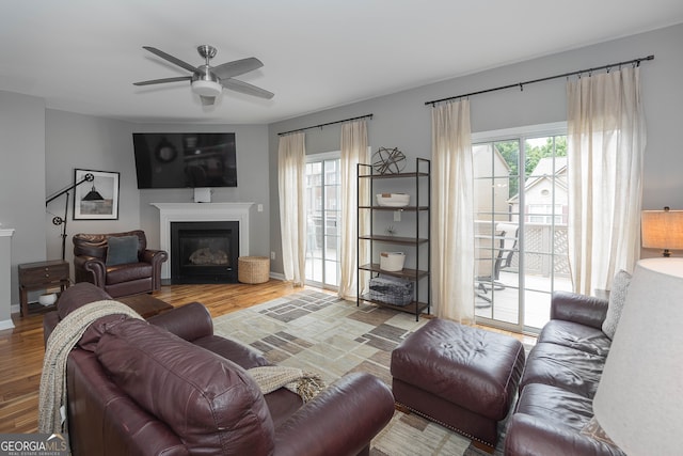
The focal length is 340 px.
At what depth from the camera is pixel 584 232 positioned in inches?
120

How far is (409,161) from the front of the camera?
4195mm

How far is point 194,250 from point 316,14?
183 inches

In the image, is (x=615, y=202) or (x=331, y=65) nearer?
(x=615, y=202)

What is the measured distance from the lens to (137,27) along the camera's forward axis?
267 centimetres

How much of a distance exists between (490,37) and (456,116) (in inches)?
35.6

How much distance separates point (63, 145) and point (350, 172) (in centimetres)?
427

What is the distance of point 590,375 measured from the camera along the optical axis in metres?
1.79

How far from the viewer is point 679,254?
275 centimetres

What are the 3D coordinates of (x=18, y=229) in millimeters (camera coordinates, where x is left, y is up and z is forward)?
(4066, -13, 4234)

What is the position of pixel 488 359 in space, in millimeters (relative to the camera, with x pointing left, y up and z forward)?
(-875, -782, 2004)

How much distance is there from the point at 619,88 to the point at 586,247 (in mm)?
1373

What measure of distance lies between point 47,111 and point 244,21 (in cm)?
412

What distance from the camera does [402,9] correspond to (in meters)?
2.45

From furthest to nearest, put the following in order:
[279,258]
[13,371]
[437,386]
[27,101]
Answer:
[279,258]
[27,101]
[13,371]
[437,386]

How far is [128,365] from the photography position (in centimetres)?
111

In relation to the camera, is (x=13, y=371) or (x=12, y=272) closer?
(x=13, y=371)

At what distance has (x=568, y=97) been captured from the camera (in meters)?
3.07

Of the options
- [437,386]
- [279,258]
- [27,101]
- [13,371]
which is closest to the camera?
[437,386]

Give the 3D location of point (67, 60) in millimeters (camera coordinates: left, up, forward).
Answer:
(2675, 1637, 3285)

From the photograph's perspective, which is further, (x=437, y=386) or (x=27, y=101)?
(x=27, y=101)

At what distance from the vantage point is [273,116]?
5520mm

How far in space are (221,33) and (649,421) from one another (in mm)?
3290
